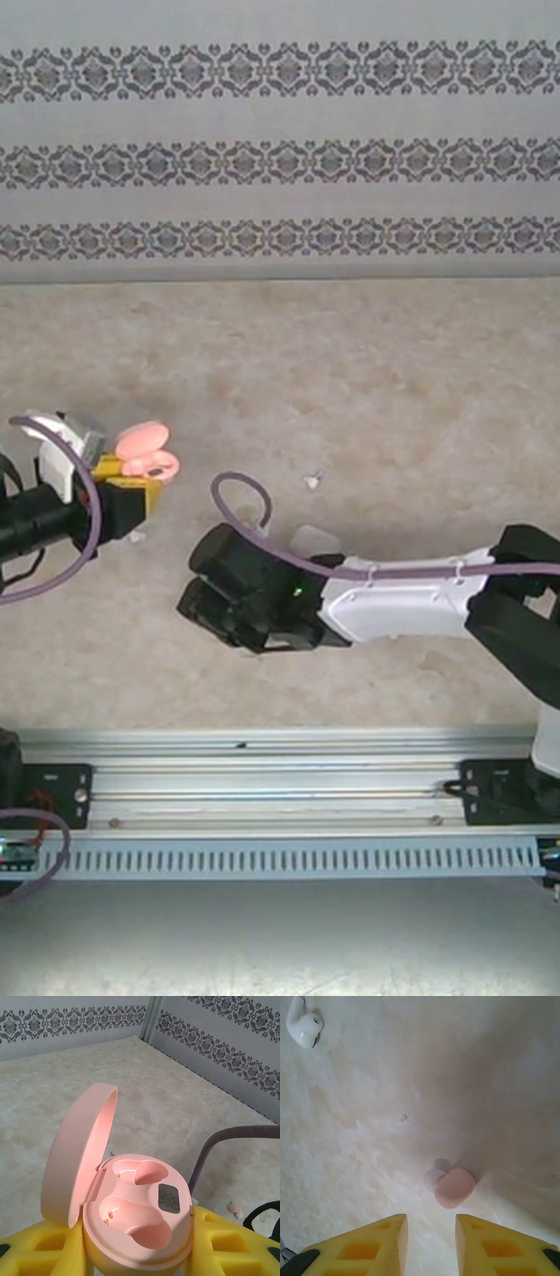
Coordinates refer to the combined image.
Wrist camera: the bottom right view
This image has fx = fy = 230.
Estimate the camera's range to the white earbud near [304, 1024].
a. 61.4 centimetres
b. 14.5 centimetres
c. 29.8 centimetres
b

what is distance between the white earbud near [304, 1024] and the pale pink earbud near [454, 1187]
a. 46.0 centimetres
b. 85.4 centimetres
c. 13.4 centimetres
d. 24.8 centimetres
c

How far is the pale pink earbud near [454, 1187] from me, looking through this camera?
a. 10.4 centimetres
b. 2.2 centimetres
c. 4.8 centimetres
a

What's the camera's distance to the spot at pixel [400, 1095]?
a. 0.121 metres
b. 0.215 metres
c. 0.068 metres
a

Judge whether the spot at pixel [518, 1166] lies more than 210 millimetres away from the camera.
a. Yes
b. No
b

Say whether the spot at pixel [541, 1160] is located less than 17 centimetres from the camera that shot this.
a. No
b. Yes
b

